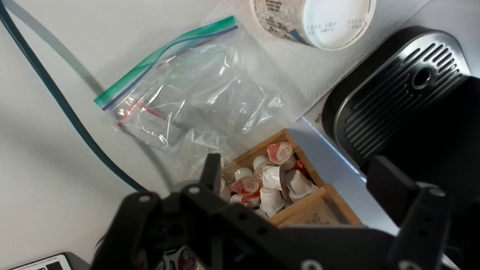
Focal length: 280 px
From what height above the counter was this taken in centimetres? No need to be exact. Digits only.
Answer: 33
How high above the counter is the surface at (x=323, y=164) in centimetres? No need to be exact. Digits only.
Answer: 0
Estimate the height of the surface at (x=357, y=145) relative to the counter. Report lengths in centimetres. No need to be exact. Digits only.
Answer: 4
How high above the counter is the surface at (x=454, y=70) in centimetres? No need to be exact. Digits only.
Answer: 4
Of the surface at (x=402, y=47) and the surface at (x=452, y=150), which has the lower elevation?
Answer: surface at (x=402, y=47)
